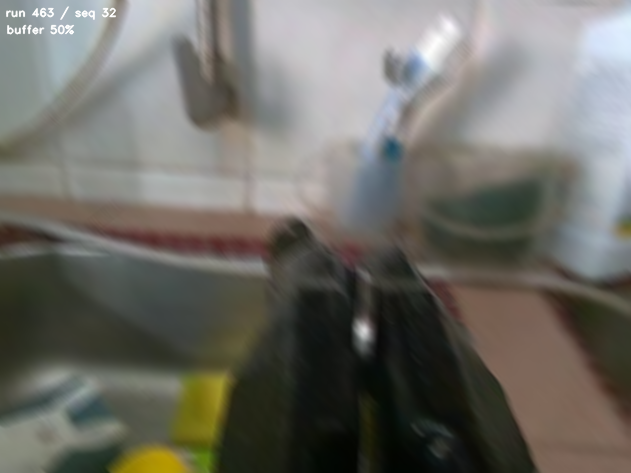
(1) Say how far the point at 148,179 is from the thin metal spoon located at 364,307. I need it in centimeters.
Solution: 45.4
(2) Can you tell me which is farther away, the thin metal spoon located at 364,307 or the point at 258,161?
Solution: point at 258,161
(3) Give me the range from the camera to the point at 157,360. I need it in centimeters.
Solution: 45.9
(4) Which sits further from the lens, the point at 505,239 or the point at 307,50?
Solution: point at 307,50
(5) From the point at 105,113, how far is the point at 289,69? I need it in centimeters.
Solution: 17.7
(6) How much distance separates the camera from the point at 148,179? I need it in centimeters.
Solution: 48.9
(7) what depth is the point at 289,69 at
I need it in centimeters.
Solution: 44.1
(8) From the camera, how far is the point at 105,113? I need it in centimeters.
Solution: 46.5
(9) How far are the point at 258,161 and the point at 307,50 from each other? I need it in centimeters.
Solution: 11.0
